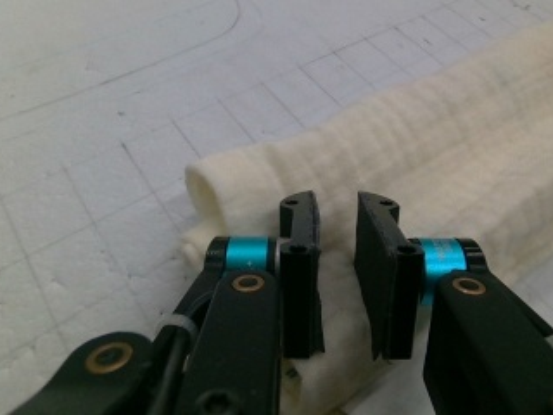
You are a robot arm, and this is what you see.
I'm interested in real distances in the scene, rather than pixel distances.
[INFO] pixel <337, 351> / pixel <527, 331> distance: 39 mm.
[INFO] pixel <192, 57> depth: 160 mm.
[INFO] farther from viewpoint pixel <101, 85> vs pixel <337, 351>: Pixel <101, 85>.
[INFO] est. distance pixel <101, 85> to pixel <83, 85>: 6 mm.
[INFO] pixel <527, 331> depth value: 55 mm.
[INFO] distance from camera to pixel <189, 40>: 166 mm.
